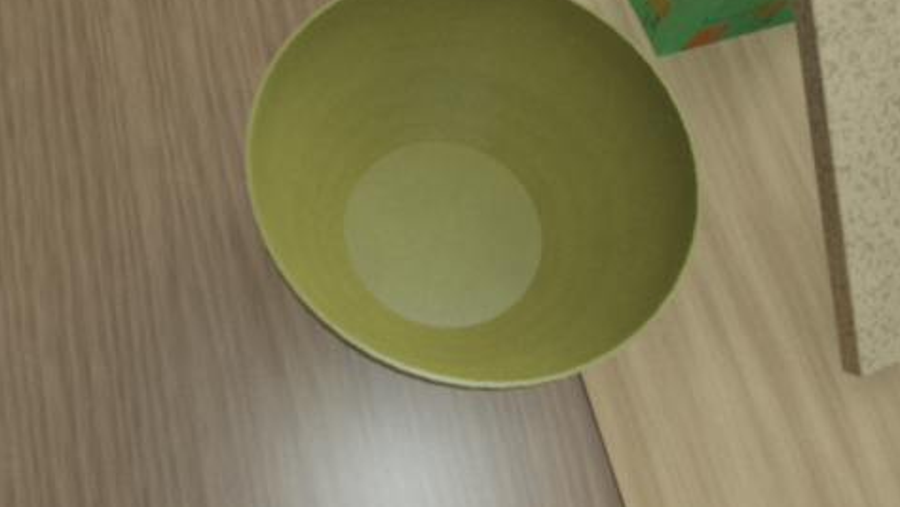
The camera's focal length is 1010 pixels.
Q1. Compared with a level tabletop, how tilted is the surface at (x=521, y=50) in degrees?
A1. 61

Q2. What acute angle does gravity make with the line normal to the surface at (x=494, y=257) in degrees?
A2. 0

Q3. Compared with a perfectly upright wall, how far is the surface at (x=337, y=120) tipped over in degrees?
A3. 39

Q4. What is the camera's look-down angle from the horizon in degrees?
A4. 66

